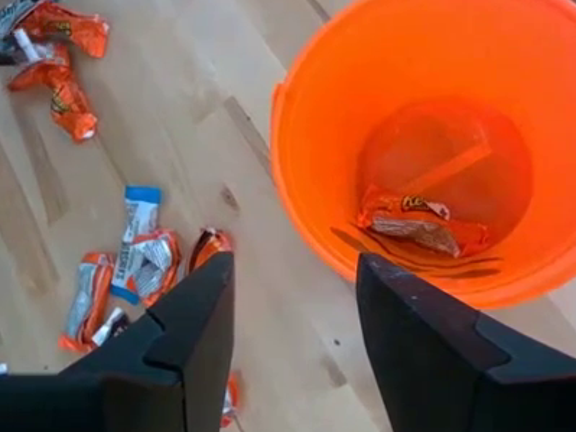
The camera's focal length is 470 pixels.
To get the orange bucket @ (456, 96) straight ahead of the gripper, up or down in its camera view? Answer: up
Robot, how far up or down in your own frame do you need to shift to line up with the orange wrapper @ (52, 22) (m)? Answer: up by 0.058 metres
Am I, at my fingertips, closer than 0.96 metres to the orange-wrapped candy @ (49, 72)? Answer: yes
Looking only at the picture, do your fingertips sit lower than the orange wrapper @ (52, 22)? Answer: yes
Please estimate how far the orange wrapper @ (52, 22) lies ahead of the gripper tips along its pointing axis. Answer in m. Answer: about 0.357 metres
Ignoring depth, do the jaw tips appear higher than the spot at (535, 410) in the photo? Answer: yes
